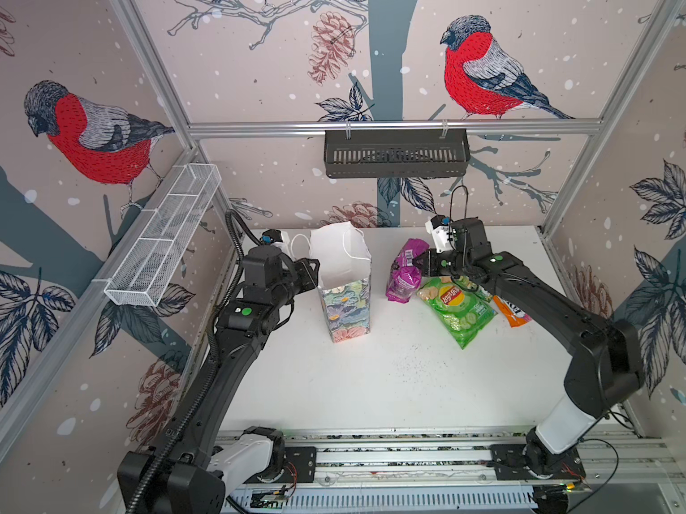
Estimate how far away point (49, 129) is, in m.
0.579
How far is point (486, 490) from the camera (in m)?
0.718
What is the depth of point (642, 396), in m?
0.832
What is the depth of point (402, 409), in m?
0.829
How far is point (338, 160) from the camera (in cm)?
94.6
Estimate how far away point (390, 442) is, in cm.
80.5
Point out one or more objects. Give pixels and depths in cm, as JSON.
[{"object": "black wire basket", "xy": [366, 153], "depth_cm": 108.0}, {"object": "white mesh wire basket", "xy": [141, 277], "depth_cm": 71.5}, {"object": "horizontal aluminium frame bar", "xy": [195, 125], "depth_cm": 94.6}]
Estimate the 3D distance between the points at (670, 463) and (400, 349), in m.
0.667
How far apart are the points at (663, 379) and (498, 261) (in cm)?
53.8
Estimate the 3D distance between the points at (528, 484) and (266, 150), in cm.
112.8
